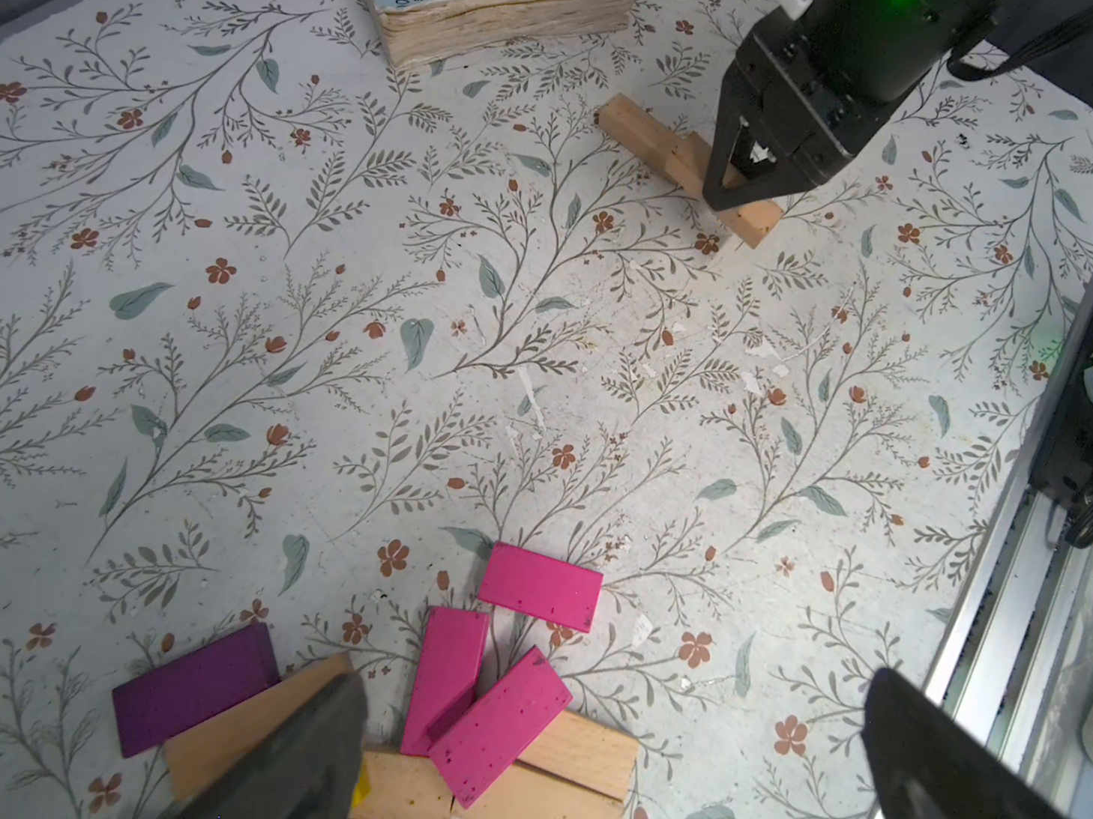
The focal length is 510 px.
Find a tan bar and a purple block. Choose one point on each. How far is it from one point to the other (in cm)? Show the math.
Tan bar: pixel (257, 720), depth ~ 22.8 cm
Purple block: pixel (197, 686), depth ~ 22.8 cm
Gap across the image ~ 3.1 cm
Depth gap = 22.8 - 22.8 = 0.0 cm
Distance = sqrt(gap across the image**2 + depth gap**2) = sqrt(3.1**2 + 0.0**2) = 3.1 cm
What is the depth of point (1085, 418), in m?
0.336
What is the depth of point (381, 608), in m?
0.259
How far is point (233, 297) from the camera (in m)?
0.303
